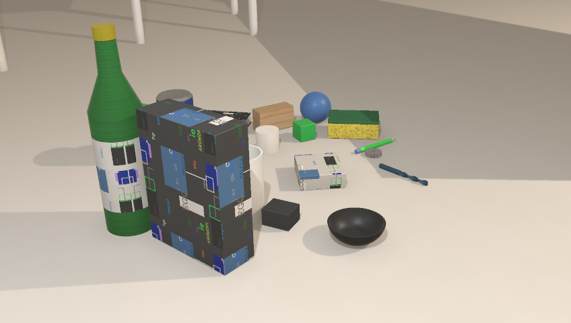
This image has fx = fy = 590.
The real-world distance between the bottle at column 117, row 140 and the pen at column 374, row 145 is approximately 20.4 inches.
The distance from the camera to the bowl at column 356, row 225 is 34.4 inches.
Of the pen at column 374, row 145 and the bottle at column 117, row 140, nearest the camera position is the bottle.
The camera is separated from the point at column 517, row 81 by 59.2 inches.
Along the optical axis, the point at column 429, row 111 is offset behind the point at column 567, row 269 by 21.5 inches.
A string stretched from the point at column 429, row 111 to the block at column 274, row 116 would measure 14.2 inches.
The distance from the camera to the block at column 274, row 116 comes out to 48.0 inches.
The real-world distance between the point at column 98, row 145 and the bowl at column 356, row 225 is approximately 15.1 inches.
